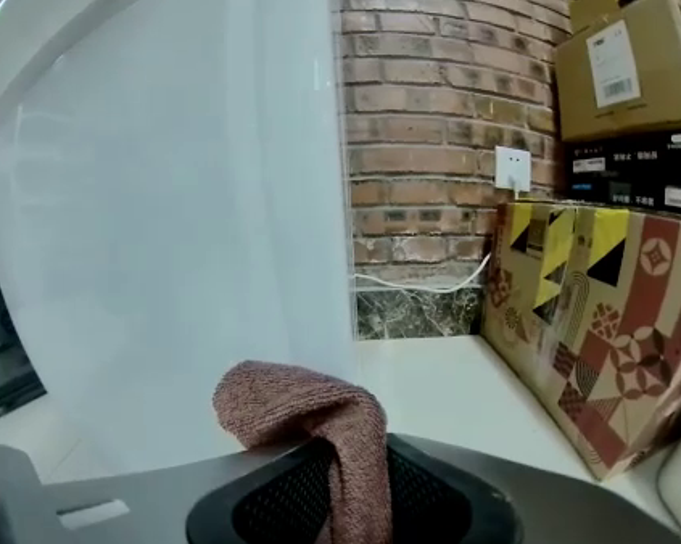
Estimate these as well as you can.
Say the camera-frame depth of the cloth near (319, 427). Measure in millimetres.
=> About 85 mm
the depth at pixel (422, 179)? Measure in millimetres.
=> About 469 mm
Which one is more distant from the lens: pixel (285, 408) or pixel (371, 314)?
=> Pixel (371, 314)
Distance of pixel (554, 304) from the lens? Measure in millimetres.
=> About 279 mm
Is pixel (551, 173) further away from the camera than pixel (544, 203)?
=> Yes
